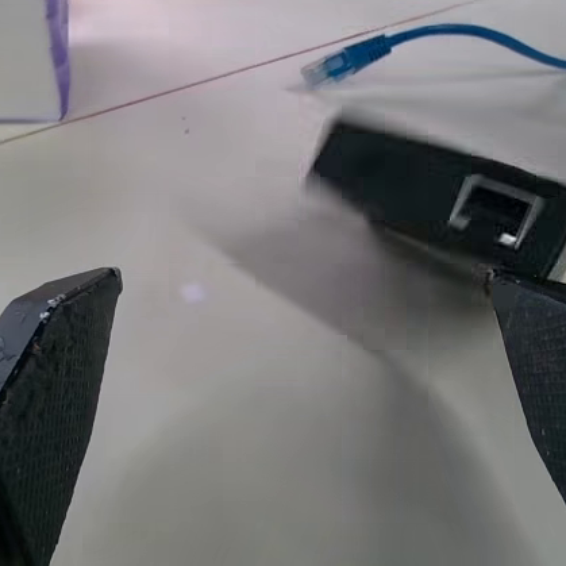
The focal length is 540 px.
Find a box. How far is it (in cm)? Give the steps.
Location: (438, 195)
Edge pixels: (430, 251), (460, 150)
Size in pixels = √((460 − 430)² + (251 − 150)²) = 105 px
True size ≈ 2.1 cm
Distance = focal length × true size ÷ size in pixels = 540 × 2.1 ÷ 105 = 10.8 cm
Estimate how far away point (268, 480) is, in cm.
8.9
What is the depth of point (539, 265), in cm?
9.6
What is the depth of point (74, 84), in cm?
19.8
